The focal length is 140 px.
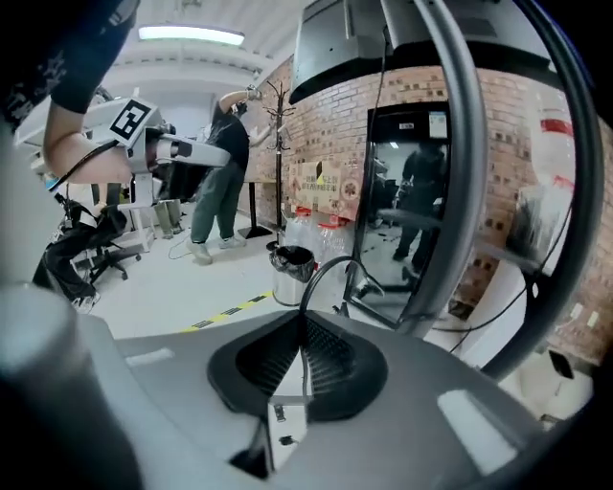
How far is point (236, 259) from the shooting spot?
122.0cm

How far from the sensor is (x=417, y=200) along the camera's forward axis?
1.474 ft

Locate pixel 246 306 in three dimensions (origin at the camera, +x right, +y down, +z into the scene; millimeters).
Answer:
(-333, 375, 753)

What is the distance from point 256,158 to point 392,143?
216.6cm

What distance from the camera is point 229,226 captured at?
137.1cm

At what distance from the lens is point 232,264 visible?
1.15 m

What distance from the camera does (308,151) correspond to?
4.102ft

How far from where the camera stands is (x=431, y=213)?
421 millimetres

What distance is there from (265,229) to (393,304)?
171.3 centimetres

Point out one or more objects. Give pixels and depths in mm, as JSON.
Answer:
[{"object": "person", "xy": [218, 177], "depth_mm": 997}, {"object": "coat rack", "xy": [279, 144], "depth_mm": 1131}]

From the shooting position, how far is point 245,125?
213.6cm

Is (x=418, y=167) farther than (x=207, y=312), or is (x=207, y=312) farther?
(x=207, y=312)

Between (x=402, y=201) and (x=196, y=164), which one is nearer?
(x=196, y=164)

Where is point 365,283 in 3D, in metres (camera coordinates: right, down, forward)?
(0.307, 0.217, 0.690)

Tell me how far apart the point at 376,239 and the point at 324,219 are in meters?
0.34

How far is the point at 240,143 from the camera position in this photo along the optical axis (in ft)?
3.46

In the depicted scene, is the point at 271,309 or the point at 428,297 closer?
the point at 428,297

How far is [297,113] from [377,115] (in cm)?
116.3
